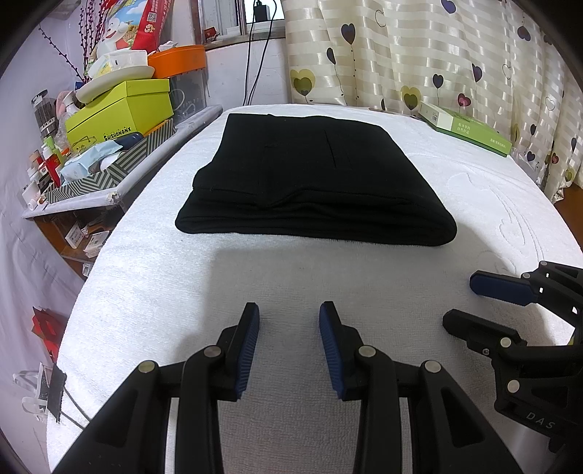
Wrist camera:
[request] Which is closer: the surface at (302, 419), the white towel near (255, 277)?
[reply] surface at (302, 419)
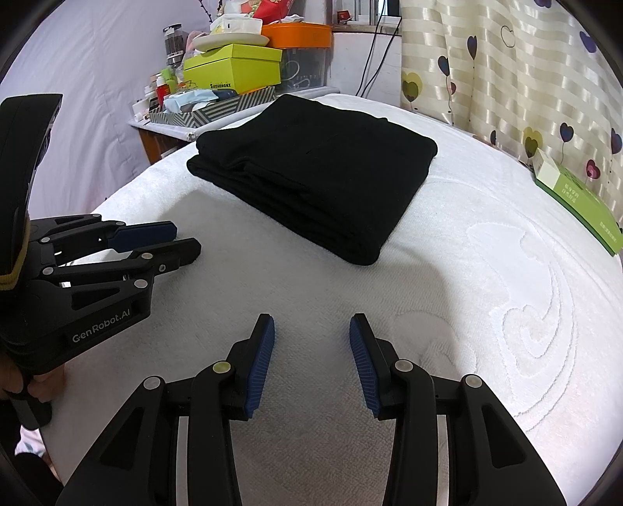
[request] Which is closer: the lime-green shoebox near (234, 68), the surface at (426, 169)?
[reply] surface at (426, 169)
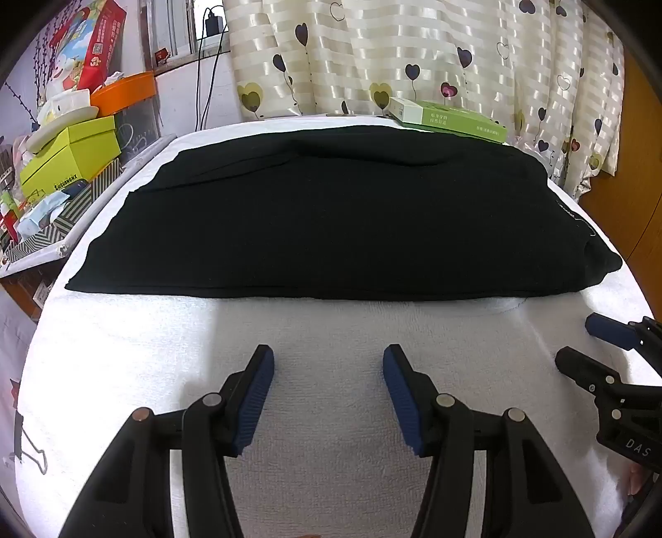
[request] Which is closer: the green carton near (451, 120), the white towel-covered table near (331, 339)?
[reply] white towel-covered table
